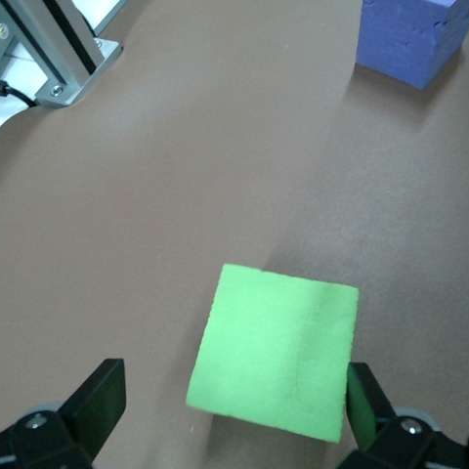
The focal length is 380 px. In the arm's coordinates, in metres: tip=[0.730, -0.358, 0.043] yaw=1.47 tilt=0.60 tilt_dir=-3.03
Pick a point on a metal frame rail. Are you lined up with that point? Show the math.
Metal frame rail: pixel (52, 49)
Where the gripper would land if lowered straight down: (236, 381)
Offset right in the picture ≈ -0.150 m
Offset up in the picture ≈ 0.247 m
Picture right, in the arm's axes = (cos(yaw), sin(yaw)) = (cos(1.47), sin(1.47)) = (0.101, 0.995)
Picture up, in the arm's axes = (-sin(yaw), cos(yaw)) = (-0.995, 0.101)
Move = offset right · picture right + offset up · picture up = -0.150 · (0.101, 0.995) + 0.247 · (-0.995, 0.101) = (-0.261, -0.124) m
Goal = tip + move = (0.730, -0.358) + (-0.261, -0.124) = (0.469, -0.482) m
Distance to move = √((-0.261)² + (-0.124)²) = 0.289 m
Lined up (within 0.02 m)? 0.289 ≥ 0.02, so no
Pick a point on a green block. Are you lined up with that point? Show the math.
Green block: pixel (277, 357)
Where the gripper would land if lowered straight down: (236, 381)
Offset right in the picture ≈ 0.019 m
Offset up in the picture ≈ 0.006 m
Picture right, in the arm's axes = (cos(yaw), sin(yaw)) = (cos(1.47), sin(1.47)) = (0.101, 0.995)
Picture up, in the arm's axes = (-sin(yaw), cos(yaw)) = (-0.995, 0.101)
Move = offset right · picture right + offset up · picture up = 0.019 · (0.101, 0.995) + 0.006 · (-0.995, 0.101) = (-0.004, 0.020) m
Goal = tip + move = (0.730, -0.358) + (-0.004, 0.020) = (0.726, -0.338) m
Distance to move = √((-0.004)² + 0.020²) = 0.02040 m
Lined up (within 0.02 m)? 0.02040 ≥ 0.02, so no
